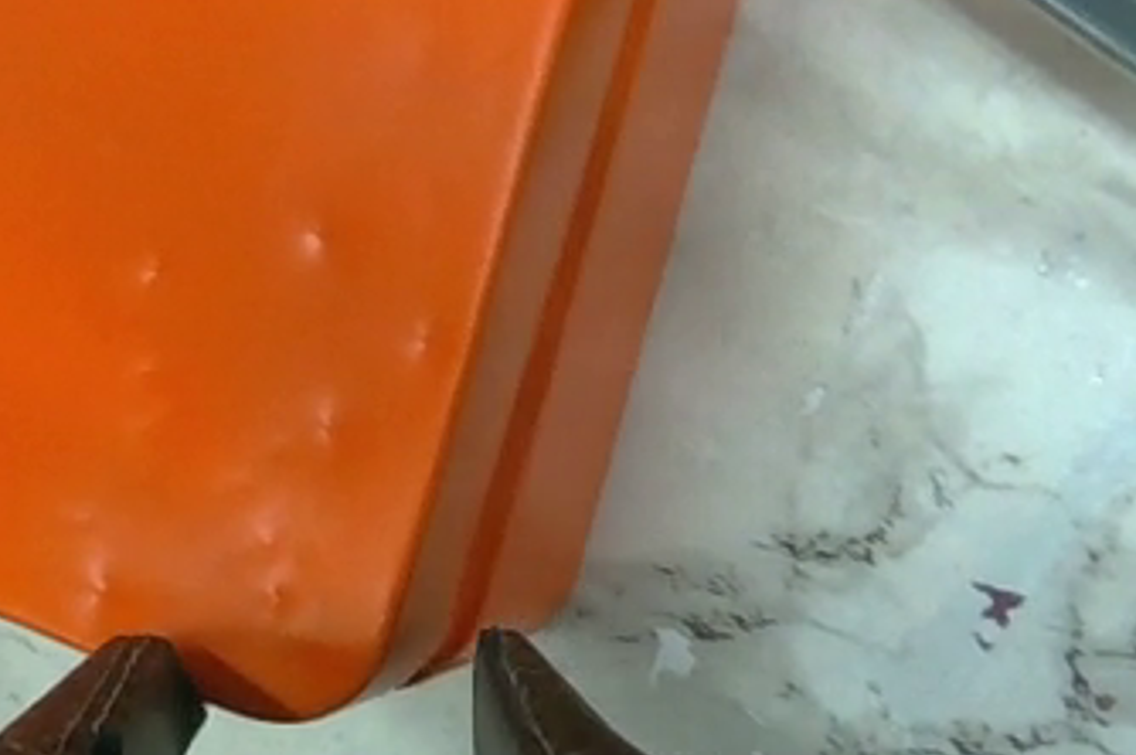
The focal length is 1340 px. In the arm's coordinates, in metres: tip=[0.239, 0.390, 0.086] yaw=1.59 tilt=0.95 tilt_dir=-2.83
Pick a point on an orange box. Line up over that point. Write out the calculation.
Orange box: pixel (76, 137)
Where the gripper would land: (325, 664)
Gap right in the image ≈ -0.027 m
Gap up in the image ≈ 0.062 m
Image right, in the arm's axes = (cos(yaw), sin(yaw)) = (cos(1.59), sin(1.59)) = (-0.019, 1.000)
Image up, in the arm's axes = (-sin(yaw), cos(yaw)) = (-1.000, -0.019)
Move = gap right × image right + gap up × image up = -0.027 × (-0.019, 1.000) + 0.062 × (-1.000, -0.019) = (-0.061, -0.028) m
New position = tip + move = (0.239, 0.390) + (-0.061, -0.028) = (0.178, 0.362) m
Distance to move = √((-0.061)² + (-0.028)²) = 0.067 m
Lined up before moving (within 0.02 m)? 0.067 ≥ 0.02, so no
